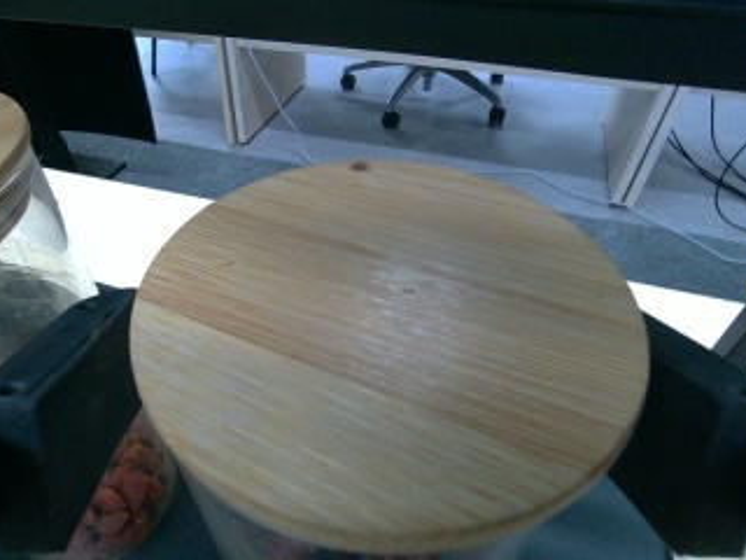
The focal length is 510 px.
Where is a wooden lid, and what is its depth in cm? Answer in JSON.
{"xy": [392, 337], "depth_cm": 6.2}
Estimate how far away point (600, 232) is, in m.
1.38
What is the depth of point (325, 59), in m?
2.31
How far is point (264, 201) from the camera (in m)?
0.08
